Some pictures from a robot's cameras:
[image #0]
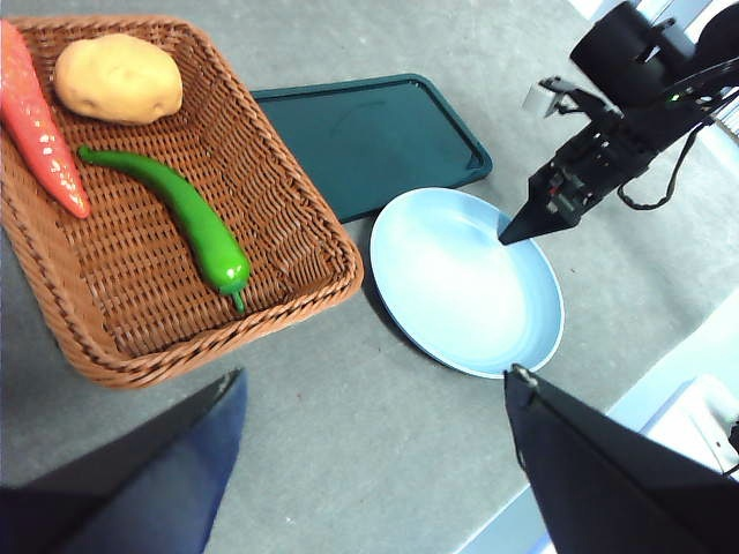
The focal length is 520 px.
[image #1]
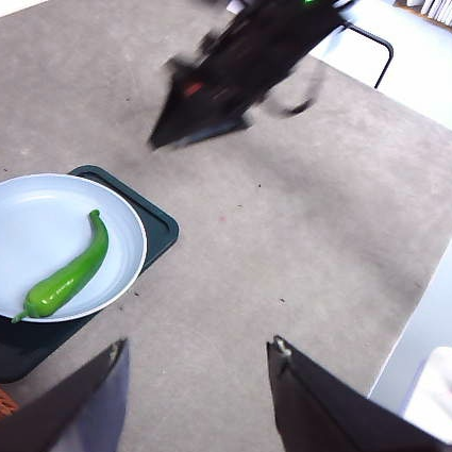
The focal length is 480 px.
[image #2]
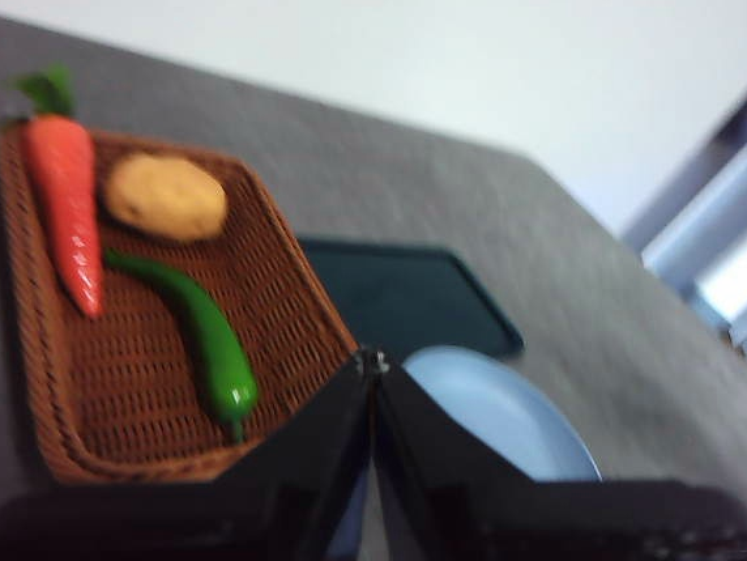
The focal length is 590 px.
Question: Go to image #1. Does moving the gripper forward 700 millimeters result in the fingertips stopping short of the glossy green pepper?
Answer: No

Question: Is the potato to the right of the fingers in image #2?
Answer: No

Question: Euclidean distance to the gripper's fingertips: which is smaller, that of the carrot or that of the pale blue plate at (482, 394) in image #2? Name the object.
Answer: The carrot

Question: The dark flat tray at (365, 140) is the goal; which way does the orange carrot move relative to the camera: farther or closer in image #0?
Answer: Farther

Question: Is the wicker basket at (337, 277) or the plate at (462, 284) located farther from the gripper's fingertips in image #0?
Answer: The plate

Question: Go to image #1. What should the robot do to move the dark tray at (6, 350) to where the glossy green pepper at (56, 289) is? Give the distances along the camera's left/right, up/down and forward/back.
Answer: 42 millimeters to the right, 56 millimeters up and 14 millimeters forward

